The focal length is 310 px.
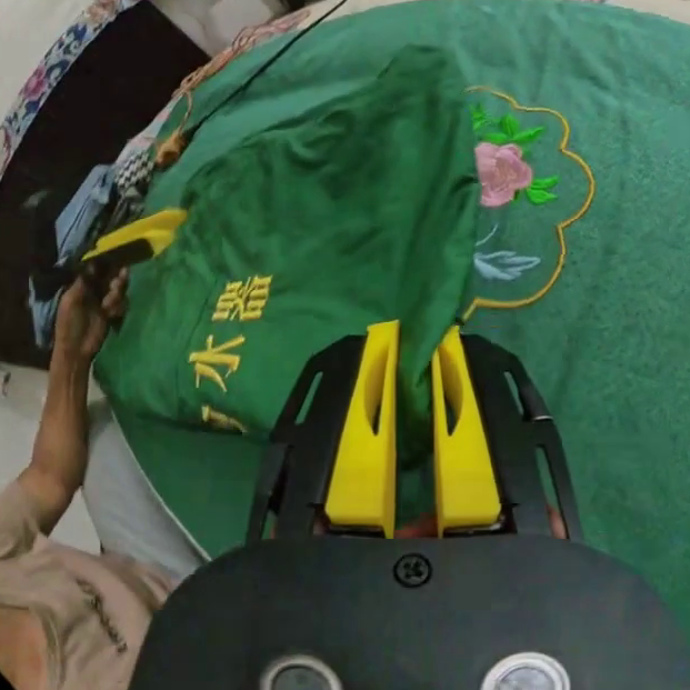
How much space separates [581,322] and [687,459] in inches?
4.31

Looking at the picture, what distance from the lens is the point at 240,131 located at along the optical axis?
0.441m

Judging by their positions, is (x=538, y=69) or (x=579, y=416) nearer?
(x=579, y=416)

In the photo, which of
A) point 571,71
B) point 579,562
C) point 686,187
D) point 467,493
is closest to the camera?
point 579,562

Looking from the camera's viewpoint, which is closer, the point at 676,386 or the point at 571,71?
the point at 676,386

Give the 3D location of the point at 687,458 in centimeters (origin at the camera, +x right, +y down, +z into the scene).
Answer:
(18.6, 7.1, 9.6)

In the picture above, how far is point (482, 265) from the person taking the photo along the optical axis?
19.0 centimetres

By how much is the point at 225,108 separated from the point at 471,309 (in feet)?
2.149

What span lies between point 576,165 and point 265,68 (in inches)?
23.46

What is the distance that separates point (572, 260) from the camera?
0.156 m

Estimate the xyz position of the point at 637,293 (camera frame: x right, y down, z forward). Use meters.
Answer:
(0.174, -0.030, 0.129)

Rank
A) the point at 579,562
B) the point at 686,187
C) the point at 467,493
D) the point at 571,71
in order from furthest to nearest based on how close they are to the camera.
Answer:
1. the point at 571,71
2. the point at 686,187
3. the point at 467,493
4. the point at 579,562

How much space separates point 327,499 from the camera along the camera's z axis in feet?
0.219

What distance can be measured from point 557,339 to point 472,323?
0.180 feet

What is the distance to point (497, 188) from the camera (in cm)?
19.4

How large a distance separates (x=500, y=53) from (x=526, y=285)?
27.7 centimetres

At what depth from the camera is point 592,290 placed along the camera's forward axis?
0.147m

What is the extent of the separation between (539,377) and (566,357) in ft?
0.067

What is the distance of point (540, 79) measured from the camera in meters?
0.185

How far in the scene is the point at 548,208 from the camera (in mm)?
170

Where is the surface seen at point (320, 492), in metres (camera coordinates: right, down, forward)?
(-0.007, 0.033, 0.068)

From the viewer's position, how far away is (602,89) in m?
0.150

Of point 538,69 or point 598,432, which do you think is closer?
point 598,432
